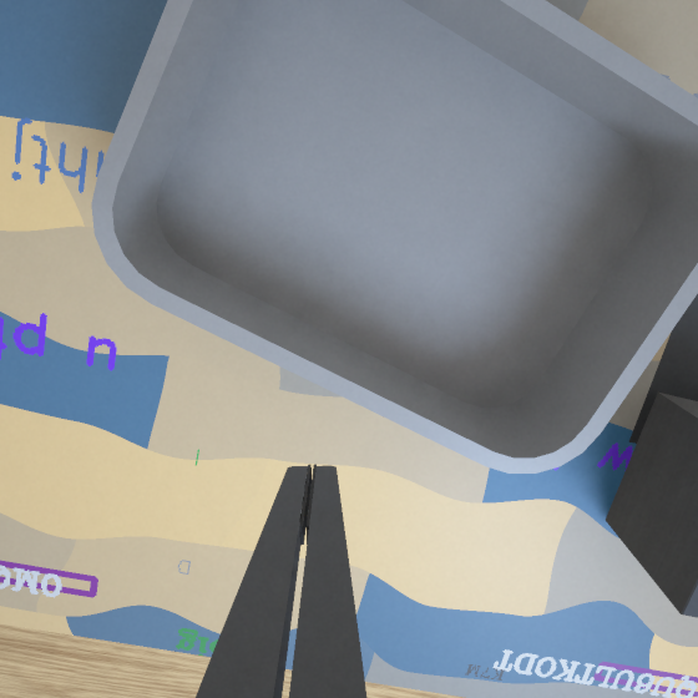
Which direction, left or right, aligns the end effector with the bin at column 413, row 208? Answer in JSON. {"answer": "right"}
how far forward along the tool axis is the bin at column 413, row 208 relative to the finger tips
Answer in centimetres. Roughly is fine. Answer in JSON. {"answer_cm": 13}
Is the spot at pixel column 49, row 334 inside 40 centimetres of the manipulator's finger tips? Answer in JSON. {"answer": true}
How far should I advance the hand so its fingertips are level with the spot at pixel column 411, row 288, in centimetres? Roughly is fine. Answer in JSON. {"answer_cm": 13}
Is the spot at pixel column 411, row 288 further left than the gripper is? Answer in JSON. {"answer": false}
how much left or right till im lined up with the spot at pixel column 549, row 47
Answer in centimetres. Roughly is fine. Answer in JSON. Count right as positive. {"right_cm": 8}
